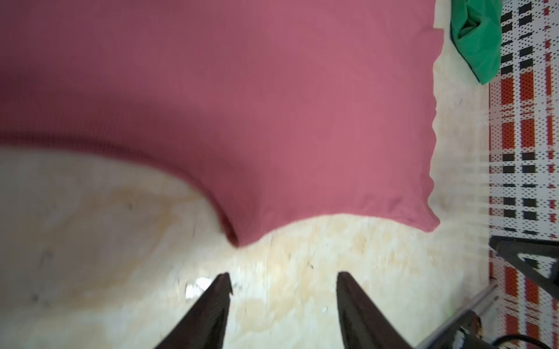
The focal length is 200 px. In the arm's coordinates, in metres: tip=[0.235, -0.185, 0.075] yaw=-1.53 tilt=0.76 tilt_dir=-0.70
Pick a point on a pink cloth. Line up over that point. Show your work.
Pink cloth: at (274, 99)
Where the gripper would land: (233, 248)
Gap right in the image ≈ 0.034 m
Gap up in the image ≈ 0.116 m
Image right, in the arm's axes = (cos(yaw), sin(yaw)) = (cos(-1.53), sin(-1.53)) = (0.041, -0.999)
Image up, in the arm's axes = (-sin(yaw), cos(yaw)) = (0.999, 0.041)
Move = gap right · image right + gap up · image up = 0.034 · (0.041, -0.999) + 0.116 · (0.999, 0.041) = (0.117, -0.029) m
Target = tip + move = (0.235, -0.185) + (0.117, -0.029) = (0.352, -0.214) m
Distance to move = √(0.117² + (-0.029)²) = 0.121 m
Lined up to begin with (within 0.02 m)? 0.121 ≥ 0.02, so no
